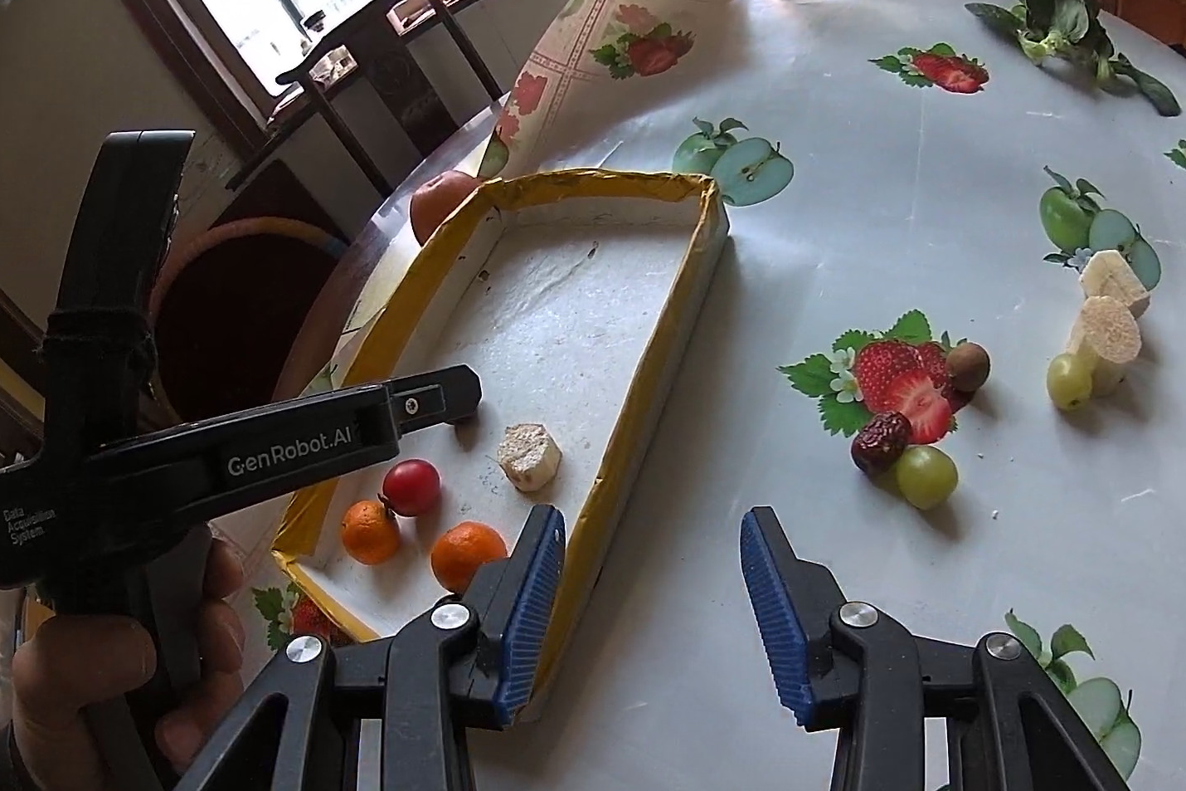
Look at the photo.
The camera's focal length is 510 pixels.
Prompt: How much is the distance from the brown longan at 967,366 to the yellow-rimmed white tray at 652,348 in cm?
Response: 14.0 centimeters

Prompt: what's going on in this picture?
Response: two black grippers, one of them held by a hand, are over a table with a fruit-print cover, a shallow yellow-edged tray and some small fruits and other bits of food.

Prompt: How wide is the banana slice at 532,456 where the fingers would close on it in cm?
Response: 2.9 centimeters

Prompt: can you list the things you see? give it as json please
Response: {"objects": ["shallow white tray with yellow edges", "small orange fruits", "round red fruit", "pale chunky pieces", "green grapes", "wrinkled dark red date", "small round brown item", "leafy greens", "black grippers", "hand", "table with printed cover", "wooden chair", "window"]}

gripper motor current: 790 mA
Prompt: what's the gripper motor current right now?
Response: the gripper motor current is 790 mA.

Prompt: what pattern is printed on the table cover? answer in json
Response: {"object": "table cover", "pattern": "strawberries and green apples with leaves"}

Prompt: Depth of the banana slice at 532,456 from the viewer in cm?
Response: 23.8 centimeters

